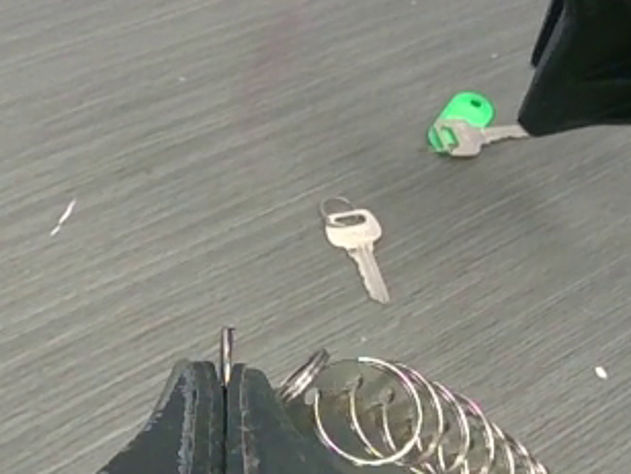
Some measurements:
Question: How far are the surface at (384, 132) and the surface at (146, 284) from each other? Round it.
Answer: 15 cm

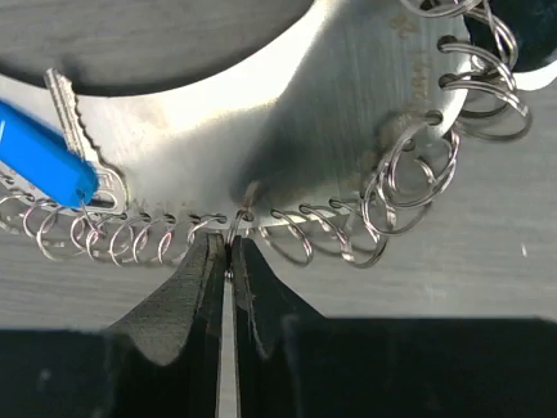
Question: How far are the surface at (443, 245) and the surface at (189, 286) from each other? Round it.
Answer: 9 cm

